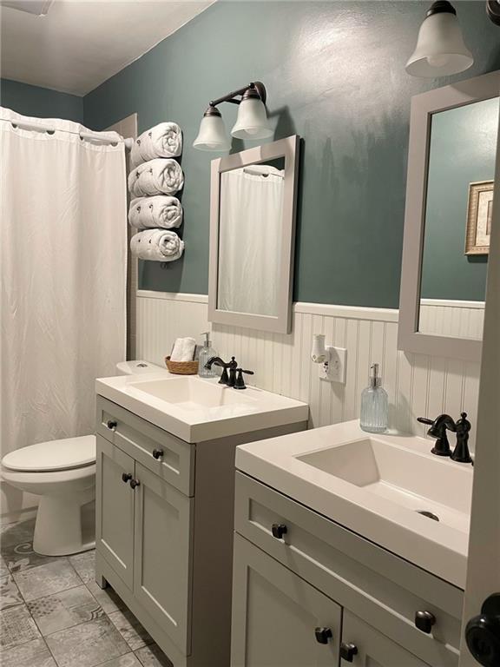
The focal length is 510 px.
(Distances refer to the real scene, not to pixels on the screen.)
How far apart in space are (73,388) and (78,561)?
0.91m

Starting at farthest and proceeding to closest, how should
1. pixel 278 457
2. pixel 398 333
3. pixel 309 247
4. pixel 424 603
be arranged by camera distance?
pixel 309 247
pixel 398 333
pixel 278 457
pixel 424 603

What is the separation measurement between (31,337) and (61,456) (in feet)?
2.31

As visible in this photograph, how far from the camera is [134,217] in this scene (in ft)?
8.84

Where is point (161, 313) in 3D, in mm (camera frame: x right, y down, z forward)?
(-479, -105, 2770)

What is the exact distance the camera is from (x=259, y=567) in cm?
130

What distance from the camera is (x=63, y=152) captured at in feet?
9.02

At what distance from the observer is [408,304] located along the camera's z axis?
58.6 inches

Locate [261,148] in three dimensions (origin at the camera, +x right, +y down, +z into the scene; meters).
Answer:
(0.05, -0.71, 1.98)

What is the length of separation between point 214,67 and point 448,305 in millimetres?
1553

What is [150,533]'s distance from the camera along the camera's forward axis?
5.96 feet

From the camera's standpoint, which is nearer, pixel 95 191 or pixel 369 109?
pixel 369 109

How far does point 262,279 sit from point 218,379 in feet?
1.61

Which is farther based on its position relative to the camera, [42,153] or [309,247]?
[42,153]

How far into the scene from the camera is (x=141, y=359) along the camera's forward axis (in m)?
3.02

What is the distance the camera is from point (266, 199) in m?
2.00

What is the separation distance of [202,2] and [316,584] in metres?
2.34

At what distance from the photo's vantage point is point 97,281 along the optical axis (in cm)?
293

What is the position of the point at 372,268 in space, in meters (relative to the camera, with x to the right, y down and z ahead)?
(0.39, -0.20, 1.62)

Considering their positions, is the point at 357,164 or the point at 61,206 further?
the point at 61,206

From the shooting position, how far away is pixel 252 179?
81.1 inches

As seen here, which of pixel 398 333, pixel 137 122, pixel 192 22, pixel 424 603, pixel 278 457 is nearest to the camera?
pixel 424 603

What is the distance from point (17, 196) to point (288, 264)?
1.62 metres
